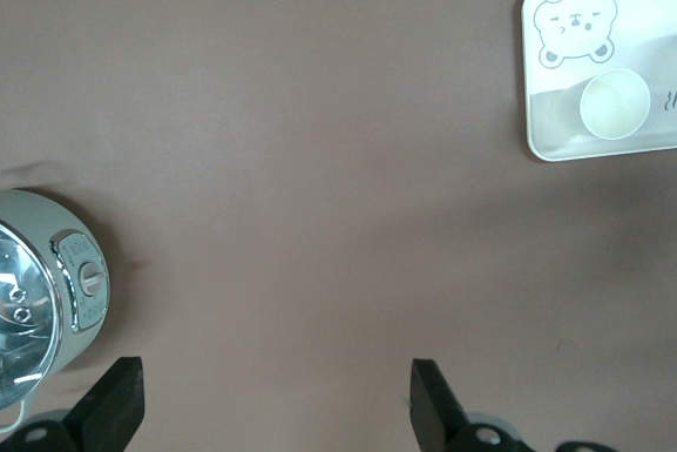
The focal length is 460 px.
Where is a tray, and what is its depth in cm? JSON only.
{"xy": [589, 25], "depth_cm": 56.5}
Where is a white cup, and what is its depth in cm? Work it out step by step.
Pixel: (610, 101)
Endpoints: (591, 77), (617, 139)
Apparent size = √((617 - 591)² + (139 - 77)²) = 67 px
True size ≈ 7.5 cm
Distance = focal length × true size / apparent size = 460 × 7.5 / 67 = 51.5 cm
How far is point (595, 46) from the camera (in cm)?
56.8
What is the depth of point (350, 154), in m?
0.595
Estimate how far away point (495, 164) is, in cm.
59.3
